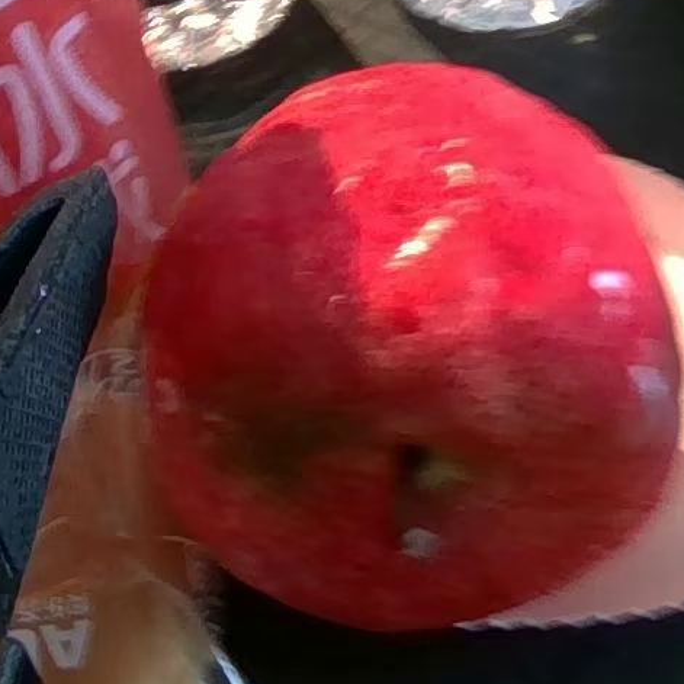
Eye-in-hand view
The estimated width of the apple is 0.066 m.
